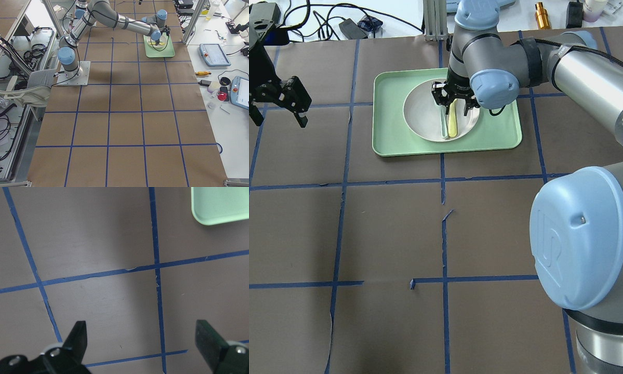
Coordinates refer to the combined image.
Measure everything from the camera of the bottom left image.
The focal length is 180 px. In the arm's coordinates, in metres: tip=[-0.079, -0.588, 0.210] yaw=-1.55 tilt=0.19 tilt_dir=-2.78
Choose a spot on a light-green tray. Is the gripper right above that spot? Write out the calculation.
Light-green tray: pixel (218, 206)
Spot straight below the gripper: (128, 258)
Offset right in the image ≈ 0.164 m
Offset up in the image ≈ 0.093 m
Image right, in the arm's axes = (cos(yaw), sin(yaw)) = (cos(-1.55), sin(-1.55)) = (0.021, -1.000)
Image up, in the arm's axes = (-sin(yaw), cos(yaw)) = (1.000, 0.021)
Move = offset right · image right + offset up · image up = 0.164 · (0.021, -1.000) + 0.093 · (1.000, 0.021) = (0.096, -0.162) m
Target = tip + move = (-0.079, -0.588) + (0.096, -0.162) = (0.017, -0.750) m
Length of the move = √(0.096² + (-0.162)²) = 0.188 m
Lined up (within 0.02 m)? 0.188 ≥ 0.02, so no
